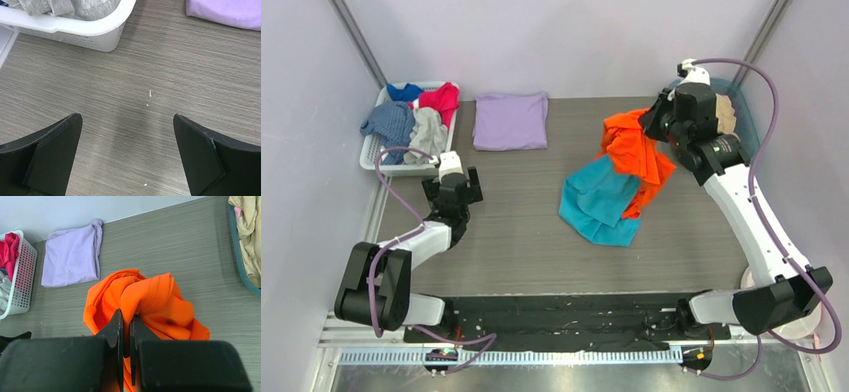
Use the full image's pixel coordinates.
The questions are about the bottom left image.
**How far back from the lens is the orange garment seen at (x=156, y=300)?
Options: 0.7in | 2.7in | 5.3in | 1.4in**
5.3in

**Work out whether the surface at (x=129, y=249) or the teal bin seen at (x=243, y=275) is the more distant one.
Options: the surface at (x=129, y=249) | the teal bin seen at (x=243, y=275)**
the surface at (x=129, y=249)

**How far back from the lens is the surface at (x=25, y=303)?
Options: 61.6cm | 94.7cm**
61.6cm

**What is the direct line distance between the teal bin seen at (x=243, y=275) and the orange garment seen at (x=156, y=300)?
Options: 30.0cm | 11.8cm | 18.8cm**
30.0cm

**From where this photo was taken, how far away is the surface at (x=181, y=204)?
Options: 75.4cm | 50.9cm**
50.9cm

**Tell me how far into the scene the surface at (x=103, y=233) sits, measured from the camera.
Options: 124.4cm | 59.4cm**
59.4cm

